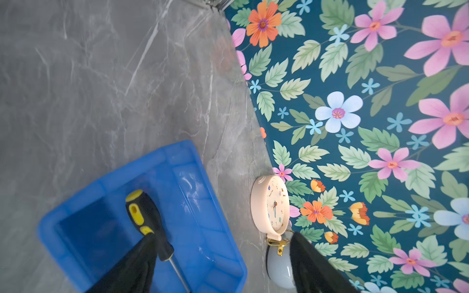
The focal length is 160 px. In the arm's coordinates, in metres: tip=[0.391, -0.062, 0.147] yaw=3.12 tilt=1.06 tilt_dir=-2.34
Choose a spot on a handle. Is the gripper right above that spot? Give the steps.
Handle: at (144, 213)
Spot straight below the gripper: (133, 219)
Error right in the image ≈ 0.008 m
Error up in the image ≈ 0.006 m
Image right, in the arm's axes = (cos(yaw), sin(yaw)) = (cos(3.12), sin(3.12)) = (-1.000, 0.022)
Image up, in the arm's axes = (-sin(yaw), cos(yaw)) = (-0.022, -1.000)
Move = error right × image right + error up × image up = 0.008 × (-1.000, 0.022) + 0.006 × (-0.022, -1.000) = (-0.008, -0.006) m
Target = tip + move = (0.391, -0.062) + (-0.008, -0.006) = (0.383, -0.068) m
Length of the move = √((-0.008)² + (-0.006)²) = 0.010 m
Lined up (within 0.02 m)? 0.010 < 0.02, so yes
